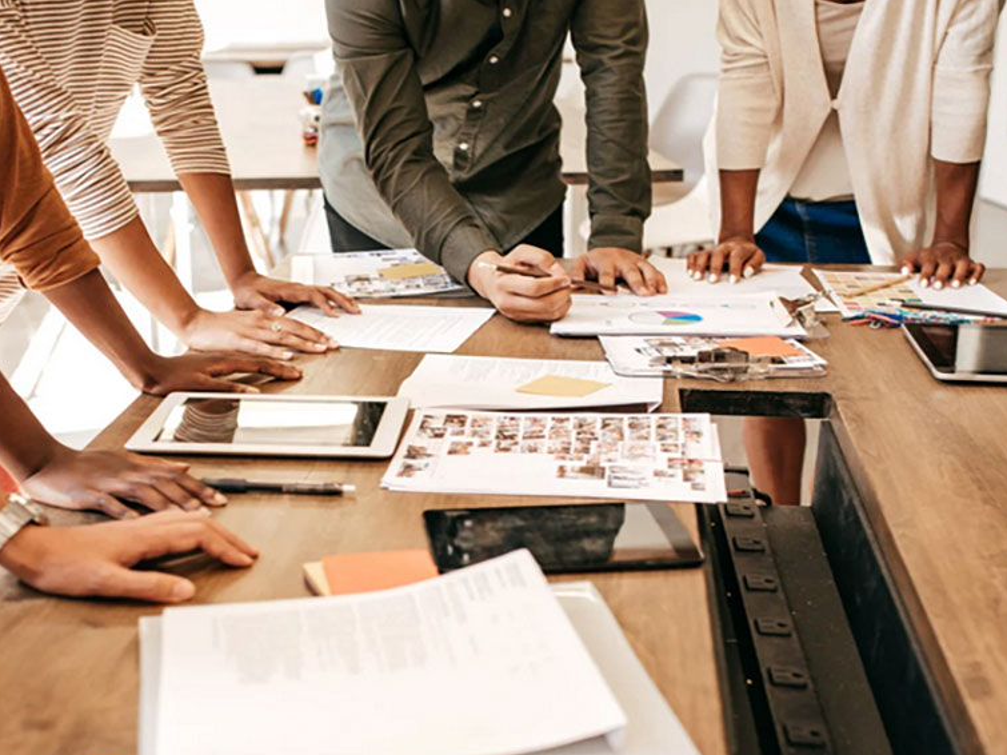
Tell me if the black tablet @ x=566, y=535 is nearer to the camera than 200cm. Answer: Yes.
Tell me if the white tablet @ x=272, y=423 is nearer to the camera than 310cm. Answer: Yes.
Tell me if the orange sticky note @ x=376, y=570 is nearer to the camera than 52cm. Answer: No.
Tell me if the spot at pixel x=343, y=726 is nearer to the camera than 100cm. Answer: Yes.
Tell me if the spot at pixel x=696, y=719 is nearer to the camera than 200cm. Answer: Yes.
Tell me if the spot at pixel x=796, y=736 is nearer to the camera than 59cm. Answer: No.
